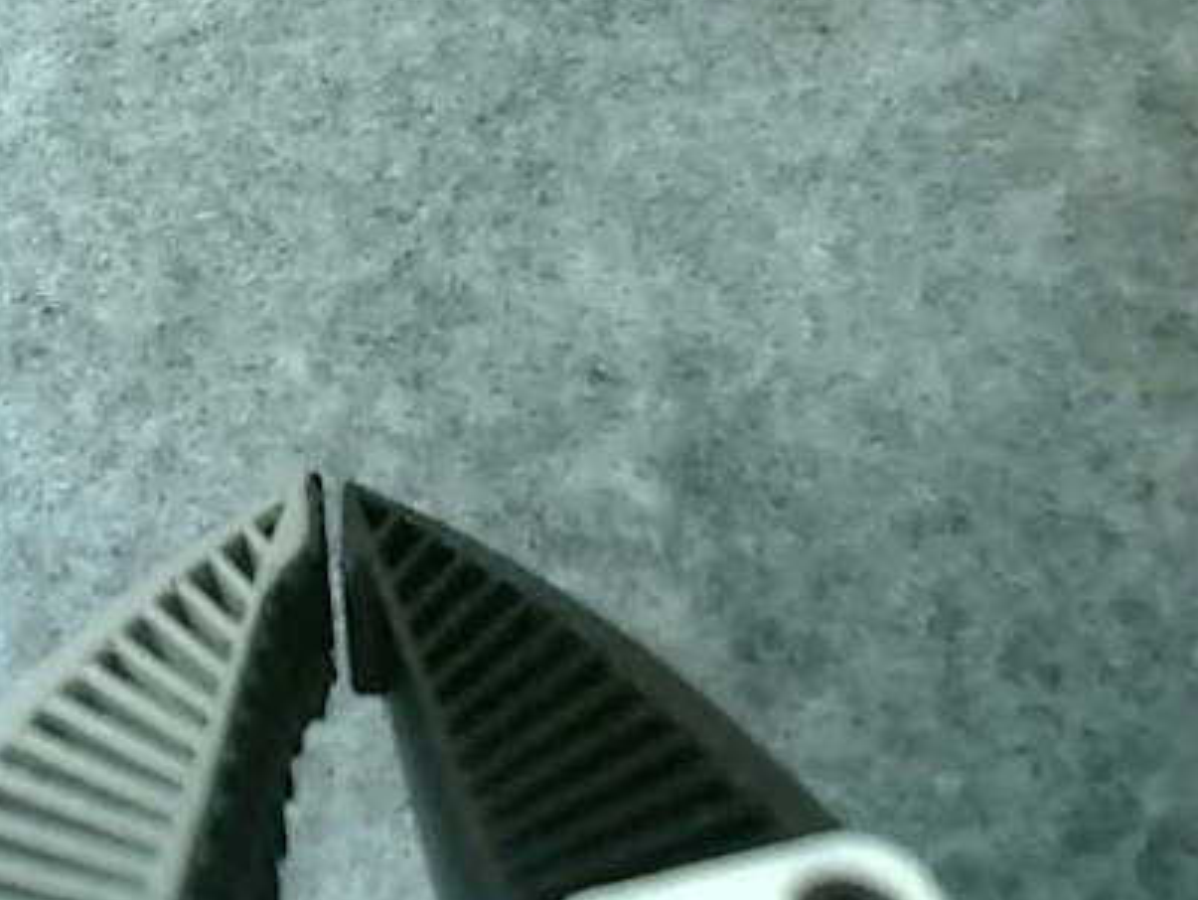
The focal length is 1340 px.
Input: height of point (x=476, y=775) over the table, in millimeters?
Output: Its height is 62 millimetres.
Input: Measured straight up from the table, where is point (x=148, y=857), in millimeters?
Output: It's 73 millimetres up.
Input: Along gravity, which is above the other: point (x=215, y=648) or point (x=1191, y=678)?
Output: Point (x=215, y=648) is higher.
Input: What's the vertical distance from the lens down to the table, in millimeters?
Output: The camera is at 158 millimetres.
